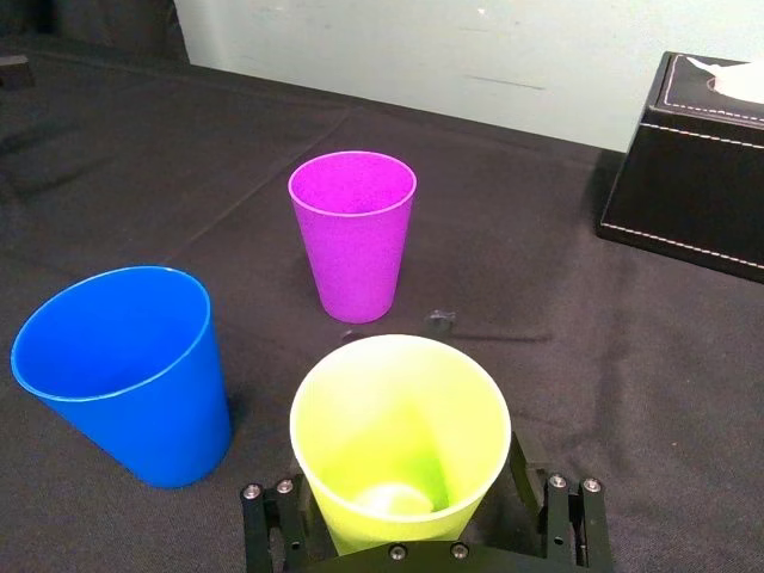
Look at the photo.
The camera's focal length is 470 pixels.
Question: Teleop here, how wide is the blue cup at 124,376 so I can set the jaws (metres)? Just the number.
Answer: 0.085

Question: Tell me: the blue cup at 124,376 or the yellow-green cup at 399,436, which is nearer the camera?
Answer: yellow-green cup

